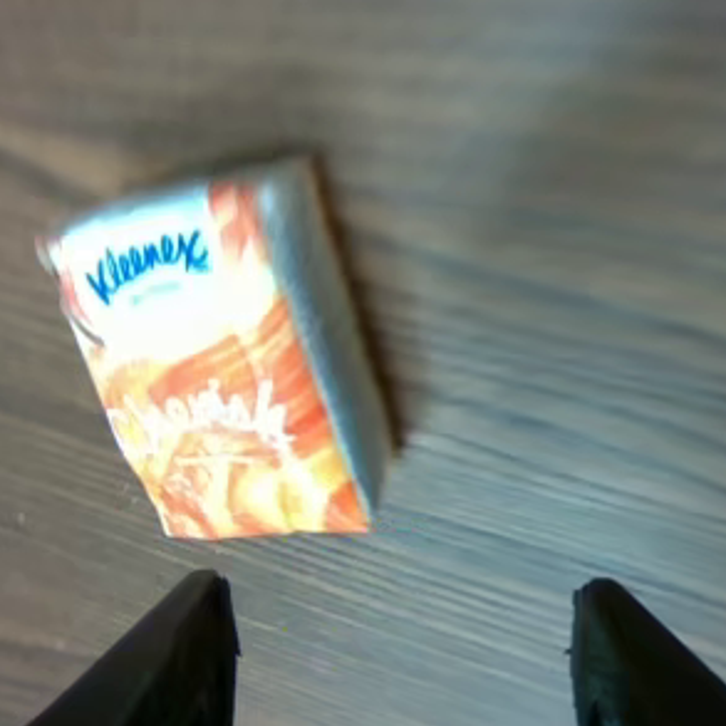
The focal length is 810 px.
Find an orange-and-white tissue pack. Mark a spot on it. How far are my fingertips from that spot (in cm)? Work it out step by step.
Where the fingertips would meet: pixel (422, 616), depth: about 9.5 cm
Orange-and-white tissue pack: pixel (196, 271), depth: about 14.9 cm
Forward = object depth - fingertip depth = 14.9 - 9.5 = 5.4 cm
Right of the fingertips: about -4.2 cm
Down from the fingertips: about -4.4 cm
Straight-line distance = sqrt(forward^2 + right^2 + down^2) = sqrt(5.4^2 + (-4.2)^2 + (-4.4)^2) = 8.1 cm
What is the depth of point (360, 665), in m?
0.22
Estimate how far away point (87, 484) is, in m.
0.22
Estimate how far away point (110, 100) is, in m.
0.17
